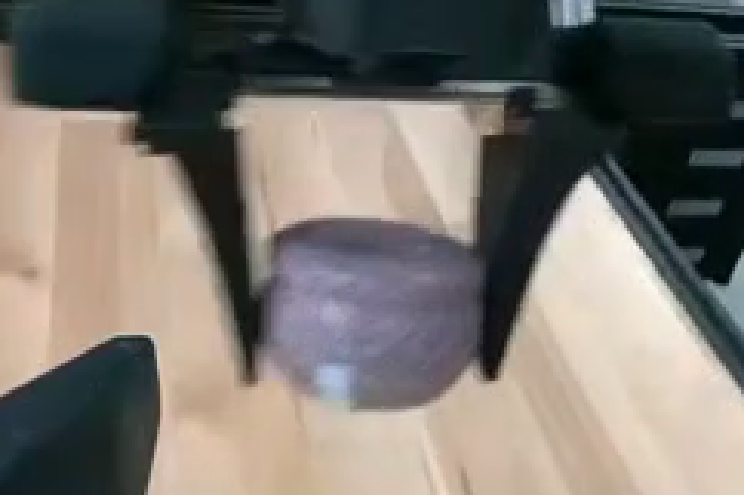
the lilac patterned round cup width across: 5.6 cm
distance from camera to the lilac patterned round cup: 25.4 cm
